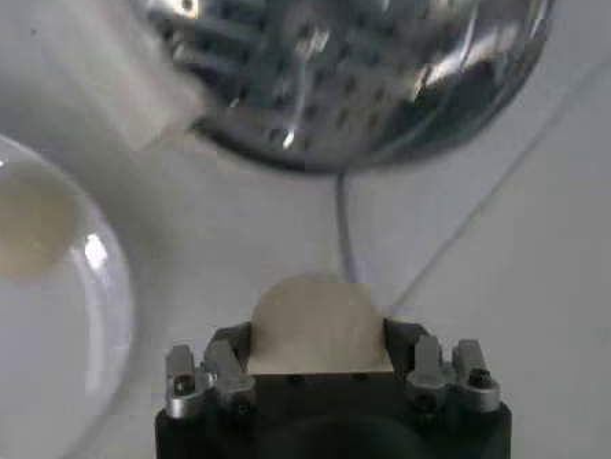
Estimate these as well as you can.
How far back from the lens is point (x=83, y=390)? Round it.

40 centimeters

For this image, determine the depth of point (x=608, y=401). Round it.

66 centimeters

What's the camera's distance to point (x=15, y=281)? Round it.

38 centimeters

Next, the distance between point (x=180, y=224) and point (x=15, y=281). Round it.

14 centimeters

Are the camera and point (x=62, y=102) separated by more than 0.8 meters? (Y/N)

N

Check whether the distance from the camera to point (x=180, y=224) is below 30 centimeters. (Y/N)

N

